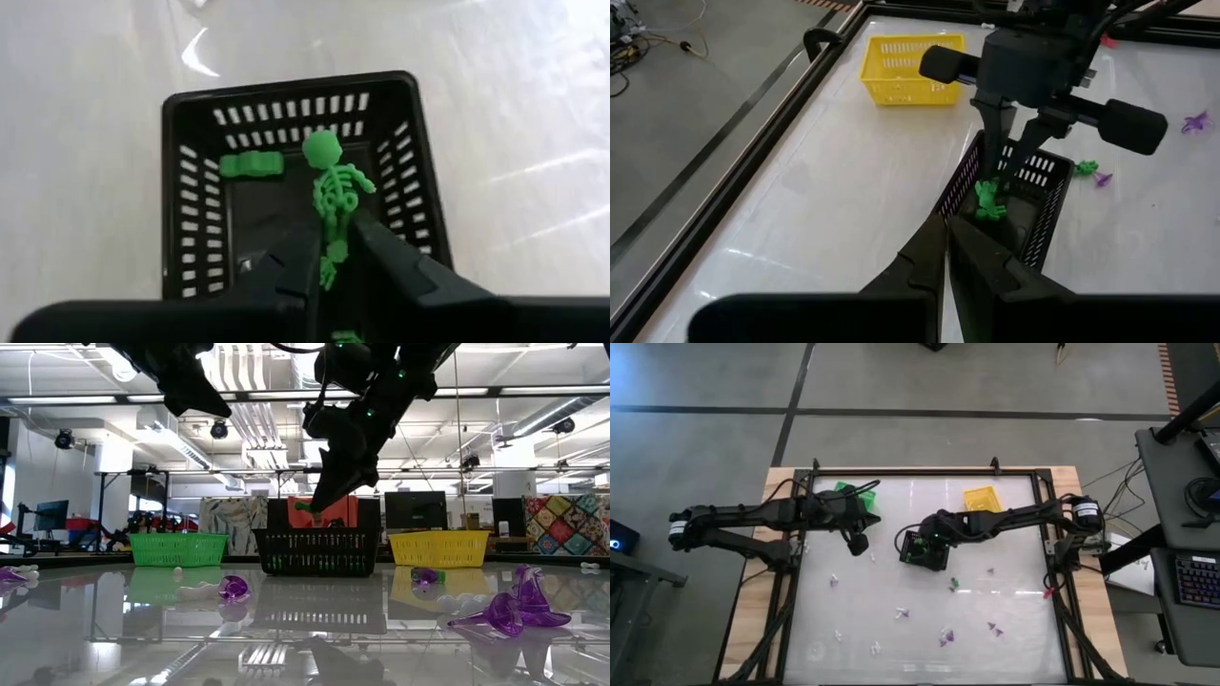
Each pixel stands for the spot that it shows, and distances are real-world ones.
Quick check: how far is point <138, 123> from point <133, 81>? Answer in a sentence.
The 3D distance between point <138, 123> and point <133, 81> comes to 1.1 inches.
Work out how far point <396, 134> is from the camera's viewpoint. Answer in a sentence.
Along the camera's viewing axis, point <396, 134> is 6.5 inches out.
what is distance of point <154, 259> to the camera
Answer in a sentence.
From the lens, point <154, 259> is about 7.4 inches away.
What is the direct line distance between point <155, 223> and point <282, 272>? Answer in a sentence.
From point <155, 223> to point <282, 272> it is 5.8 inches.
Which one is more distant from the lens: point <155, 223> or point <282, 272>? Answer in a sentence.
Comparing how far point <155, 223> and point <282, 272> are from the camera, the farther is point <155, 223>.
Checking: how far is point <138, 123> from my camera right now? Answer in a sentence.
The distance between the lens and point <138, 123> is 8.2 inches.
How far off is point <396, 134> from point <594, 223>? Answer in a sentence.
The distance of point <594, 223> from point <396, 134> is about 4.9 inches.
